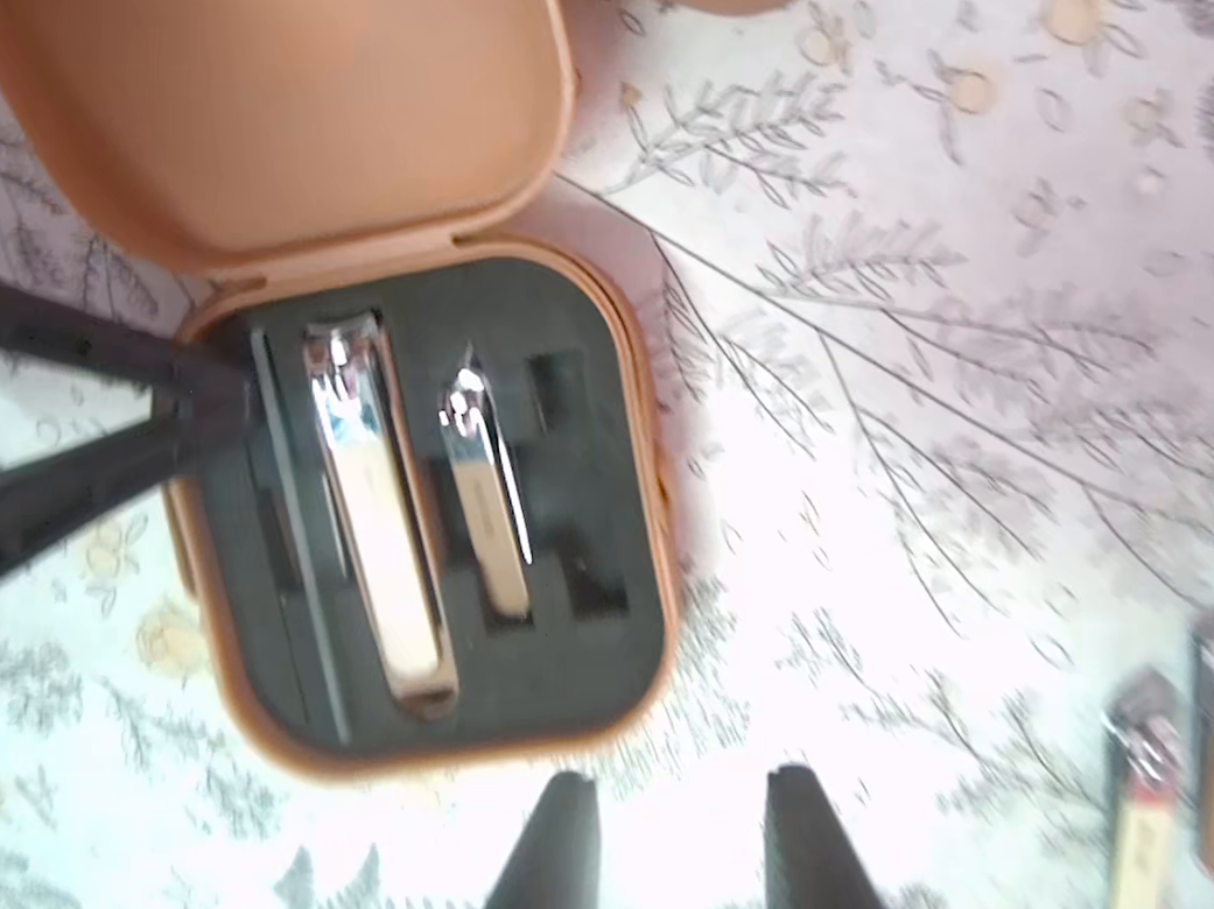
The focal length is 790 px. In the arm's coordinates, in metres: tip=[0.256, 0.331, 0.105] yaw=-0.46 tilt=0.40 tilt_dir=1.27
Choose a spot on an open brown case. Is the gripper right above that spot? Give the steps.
Open brown case: pixel (601, 674)
Spot straight below the gripper: (706, 583)
Offset right in the picture ≈ -0.023 m
Offset up in the picture ≈ -0.016 m
Picture right, in the arm's axes = (cos(yaw), sin(yaw)) = (cos(-0.46), sin(-0.46)) = (0.896, -0.444)
Picture up, in the arm's axes = (-sin(yaw), cos(yaw)) = (0.444, 0.896)
Move = offset right × picture right + offset up × picture up = -0.023 × (0.896, -0.444) + (-0.016) × (0.444, 0.896) = (-0.028, -0.004) m
New position = tip + move = (0.256, 0.331) + (-0.028, -0.004) = (0.228, 0.327) m
Length of the move = √((-0.028)² + (-0.004)²) = 0.028 m
Lined up (within 0.02 m)? 0.028 ≥ 0.02, so no
